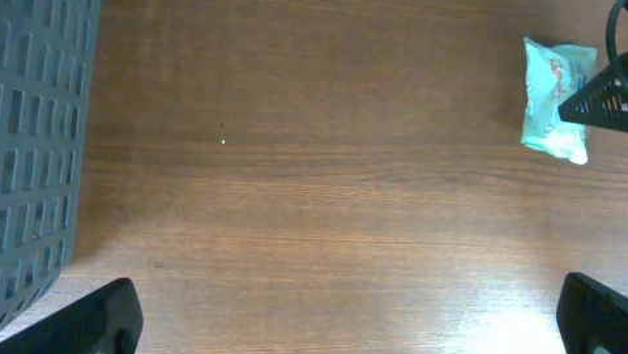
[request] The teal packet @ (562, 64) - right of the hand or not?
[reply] Yes.
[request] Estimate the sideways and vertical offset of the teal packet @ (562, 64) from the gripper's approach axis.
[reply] 21.0 centimeters right / 3.8 centimeters down.
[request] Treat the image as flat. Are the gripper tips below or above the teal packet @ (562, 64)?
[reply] Below.
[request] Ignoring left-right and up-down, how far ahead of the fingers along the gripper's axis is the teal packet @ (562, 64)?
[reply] 34.9 centimeters.
